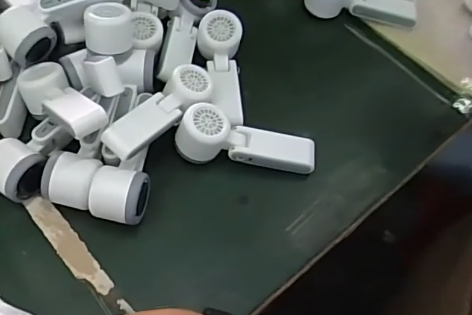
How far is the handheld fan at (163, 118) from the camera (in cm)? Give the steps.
Edge pixels: (106, 148), (207, 71)
True size ≈ 14.9 cm
Apparent size = √((207 - 106)² + (148 - 71)²) = 127 px
Focal length ≈ 480 px
Distance from the camera = focal length · true size / apparent size = 480 · 14.9 / 127 = 56.3 cm
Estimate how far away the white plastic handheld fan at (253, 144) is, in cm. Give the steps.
Edge pixels: (176, 130), (314, 145)
True size ≈ 16.9 cm
Apparent size = √((314 - 176)² + (145 - 130)²) = 139 px
Distance from the camera = focal length · true size / apparent size = 480 · 16.9 / 139 = 58.4 cm
